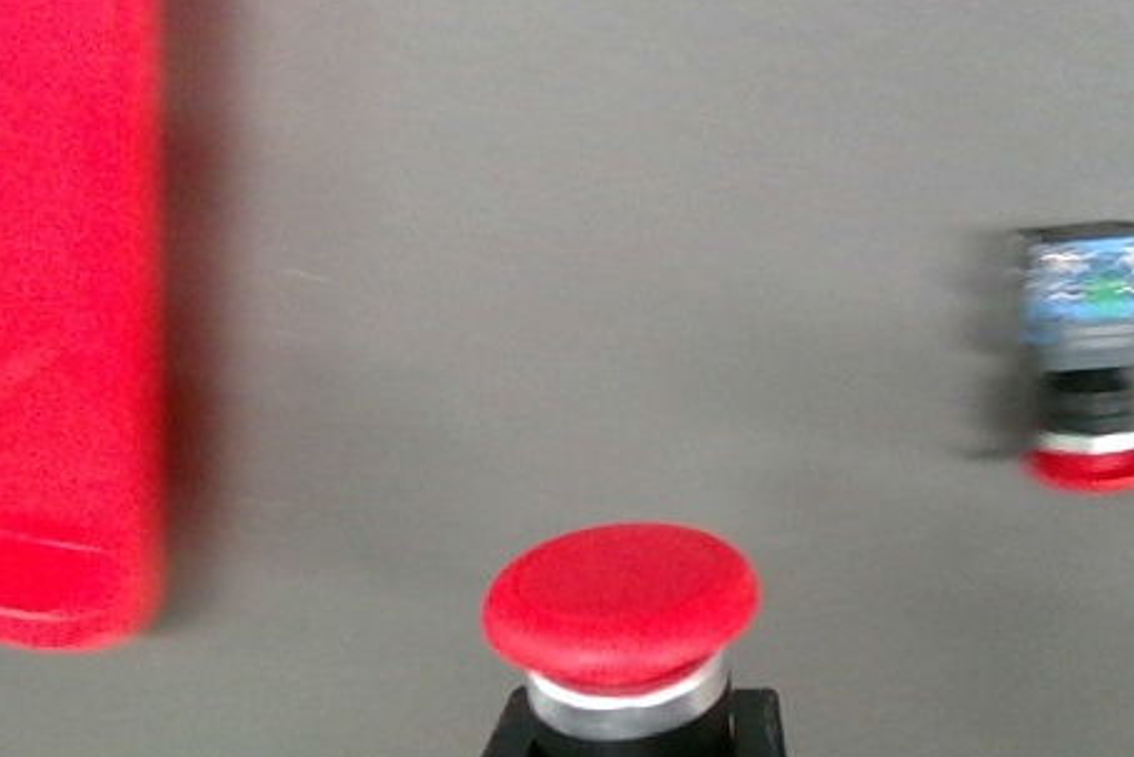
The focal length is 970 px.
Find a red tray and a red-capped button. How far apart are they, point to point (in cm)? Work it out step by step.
Red tray: at (31, 361), depth ≈ 32.4 cm
Red-capped button: at (618, 608), depth ≈ 12.9 cm
Difference across the image ≈ 22.1 cm
Depth difference = 32.4 − 12.9 = 19.5 cm
Total distance = √(difference across the image² + depth difference²) = √(22.1² + 19.5²) = 29.5 cm
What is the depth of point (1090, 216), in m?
0.293
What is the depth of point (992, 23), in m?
0.275
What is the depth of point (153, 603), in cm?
35.7
